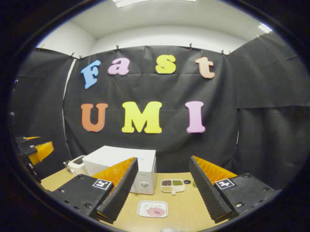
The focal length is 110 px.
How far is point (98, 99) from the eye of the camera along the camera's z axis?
0.826 m

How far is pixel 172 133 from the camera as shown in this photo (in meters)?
0.831

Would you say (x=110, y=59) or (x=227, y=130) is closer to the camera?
(x=227, y=130)

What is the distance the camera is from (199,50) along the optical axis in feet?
2.666

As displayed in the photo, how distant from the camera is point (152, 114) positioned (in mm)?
864

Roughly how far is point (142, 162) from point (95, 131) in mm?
609

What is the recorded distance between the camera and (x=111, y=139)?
2.746 feet

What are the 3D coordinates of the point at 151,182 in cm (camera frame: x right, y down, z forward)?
(-2.3, 38.2, 41.7)

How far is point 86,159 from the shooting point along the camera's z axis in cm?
44.8

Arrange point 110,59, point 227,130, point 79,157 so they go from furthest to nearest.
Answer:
point 110,59, point 227,130, point 79,157

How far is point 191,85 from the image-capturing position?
818 mm

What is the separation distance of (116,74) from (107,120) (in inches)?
19.89

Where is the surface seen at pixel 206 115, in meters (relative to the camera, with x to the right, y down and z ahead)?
(0.438, -0.007, 0.791)

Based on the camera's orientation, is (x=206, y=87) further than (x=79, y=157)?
Yes

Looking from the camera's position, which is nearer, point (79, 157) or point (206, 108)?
point (79, 157)

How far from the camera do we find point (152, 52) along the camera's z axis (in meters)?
0.860

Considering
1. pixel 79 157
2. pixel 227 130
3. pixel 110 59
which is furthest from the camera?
pixel 110 59

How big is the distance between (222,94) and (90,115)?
1.241 m

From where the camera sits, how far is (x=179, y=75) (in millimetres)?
837

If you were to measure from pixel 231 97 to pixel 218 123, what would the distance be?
0.323m

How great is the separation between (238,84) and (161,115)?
2.701 ft

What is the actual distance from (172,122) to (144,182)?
1.874ft

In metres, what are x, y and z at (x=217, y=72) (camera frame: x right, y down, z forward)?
(0.595, -0.488, 0.781)
